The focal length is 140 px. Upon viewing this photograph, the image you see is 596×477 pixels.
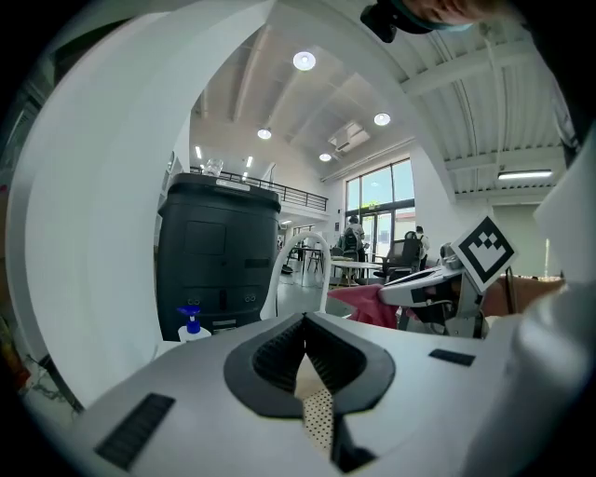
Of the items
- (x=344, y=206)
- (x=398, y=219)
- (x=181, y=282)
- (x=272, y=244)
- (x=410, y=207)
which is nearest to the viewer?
(x=181, y=282)

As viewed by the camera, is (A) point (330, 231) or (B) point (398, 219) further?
(A) point (330, 231)

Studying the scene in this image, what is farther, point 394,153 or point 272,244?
point 394,153

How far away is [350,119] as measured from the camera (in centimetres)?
378.5

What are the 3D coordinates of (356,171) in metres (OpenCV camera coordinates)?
(2.428, -3.082, 5.569)

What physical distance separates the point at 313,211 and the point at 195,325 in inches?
257.73

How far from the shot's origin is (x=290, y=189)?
594.3 centimetres

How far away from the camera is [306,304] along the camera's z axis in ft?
6.585

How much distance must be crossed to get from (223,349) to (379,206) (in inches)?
234.88

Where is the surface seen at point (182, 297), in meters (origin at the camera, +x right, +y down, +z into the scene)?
(-0.454, 0.213, 0.423)

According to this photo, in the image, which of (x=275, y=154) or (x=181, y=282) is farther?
(x=275, y=154)

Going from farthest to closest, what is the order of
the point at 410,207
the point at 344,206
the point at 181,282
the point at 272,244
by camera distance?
1. the point at 344,206
2. the point at 410,207
3. the point at 272,244
4. the point at 181,282

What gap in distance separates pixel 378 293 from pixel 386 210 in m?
5.607

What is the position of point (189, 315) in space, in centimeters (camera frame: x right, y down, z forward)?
(-23.3, 15.4, 22.9)

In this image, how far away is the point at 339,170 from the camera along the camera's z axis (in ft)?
19.132

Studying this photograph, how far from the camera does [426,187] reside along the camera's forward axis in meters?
3.219

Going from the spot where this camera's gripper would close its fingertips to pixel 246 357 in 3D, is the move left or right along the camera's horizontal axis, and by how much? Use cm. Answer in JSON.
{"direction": "left", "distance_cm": 3.3}

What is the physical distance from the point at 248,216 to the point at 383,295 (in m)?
0.550

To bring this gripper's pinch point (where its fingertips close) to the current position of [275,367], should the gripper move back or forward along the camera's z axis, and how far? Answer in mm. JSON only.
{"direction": "back", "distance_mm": 43}

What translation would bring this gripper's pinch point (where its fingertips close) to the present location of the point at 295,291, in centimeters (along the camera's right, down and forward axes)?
(-10.4, 86.7, 243.6)

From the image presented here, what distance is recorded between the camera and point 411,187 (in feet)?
12.811

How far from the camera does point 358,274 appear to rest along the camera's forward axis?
6.012 ft

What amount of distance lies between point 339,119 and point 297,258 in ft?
17.159

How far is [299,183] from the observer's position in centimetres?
604.1

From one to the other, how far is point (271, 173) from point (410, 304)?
623.2 cm

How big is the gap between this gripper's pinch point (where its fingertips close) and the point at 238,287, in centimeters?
53.1

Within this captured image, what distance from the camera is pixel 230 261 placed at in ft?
1.735
